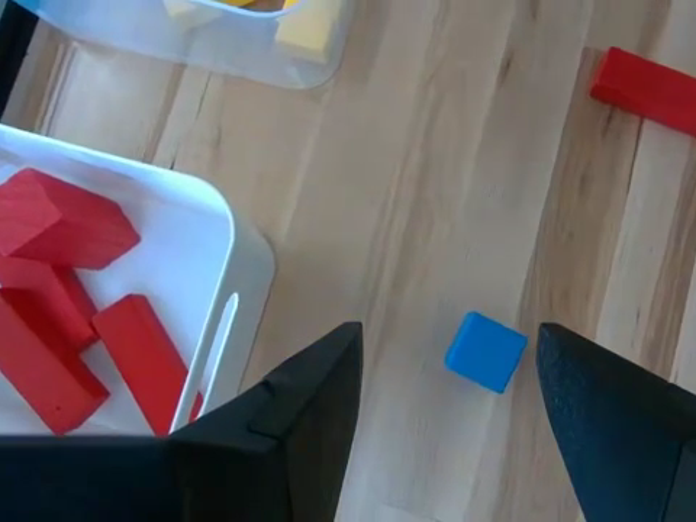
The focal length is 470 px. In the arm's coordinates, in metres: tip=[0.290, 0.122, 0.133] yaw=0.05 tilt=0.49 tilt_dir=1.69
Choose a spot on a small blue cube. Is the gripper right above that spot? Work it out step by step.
Small blue cube: pixel (485, 354)
Spot straight below the gripper: (444, 338)
Offset right in the picture ≈ 0.019 m
Offset up in the picture ≈ -0.007 m
Picture right, in the arm's axes = (cos(yaw), sin(yaw)) = (cos(0.05), sin(0.05)) = (0.999, 0.050)
Picture up, in the arm's axes = (-sin(yaw), cos(yaw)) = (-0.050, 0.999)
Move = offset right × picture right + offset up × picture up = 0.019 × (0.999, 0.050) + (-0.007) × (-0.050, 0.999) = (0.019, -0.006) m
Target = tip + move = (0.290, 0.122) + (0.019, -0.006) = (0.309, 0.116) m
Length of the move = √(0.019² + (-0.006)²) = 0.01992 m
Lined up (within 0.02 m)? 0.01992 < 0.02, so yes
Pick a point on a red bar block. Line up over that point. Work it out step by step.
Red bar block: pixel (7, 325)
Spot straight below the gripper: (444, 338)
Offset right in the picture ≈ -0.214 m
Offset up in the picture ≈ 0.007 m
Picture right, in the arm's axes = (cos(yaw), sin(yaw)) = (cos(0.05), sin(0.05)) = (0.999, 0.050)
Picture up, in the arm's axes = (-sin(yaw), cos(yaw)) = (-0.050, 0.999)
Move = offset right × picture right + offset up × picture up = -0.214 × (0.999, 0.050) + 0.007 × (-0.050, 0.999) = (-0.214, -0.004) m
Target = tip + move = (0.290, 0.122) + (-0.214, -0.004) = (0.076, 0.118) m
Length of the move = √((-0.214)² + (-0.004)²) = 0.214 m
Lined up already (within 0.02 m)? 0.214 ≥ 0.02, so no
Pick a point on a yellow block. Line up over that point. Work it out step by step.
Yellow block: pixel (306, 26)
Spot straight below the gripper: (444, 338)
Offset right in the picture ≈ -0.075 m
Offset up in the picture ≈ 0.172 m
Picture right, in the arm's axes = (cos(yaw), sin(yaw)) = (cos(0.05), sin(0.05)) = (0.999, 0.050)
Picture up, in the arm's axes = (-sin(yaw), cos(yaw)) = (-0.050, 0.999)
Move = offset right × picture right + offset up × picture up = -0.075 × (0.999, 0.050) + 0.172 × (-0.050, 0.999) = (-0.084, 0.168) m
Target = tip + move = (0.290, 0.122) + (-0.084, 0.168) = (0.206, 0.290) m
Length of the move = √((-0.084)² + 0.168²) = 0.188 m
Lined up already (within 0.02 m)? 0.188 ≥ 0.02, so no
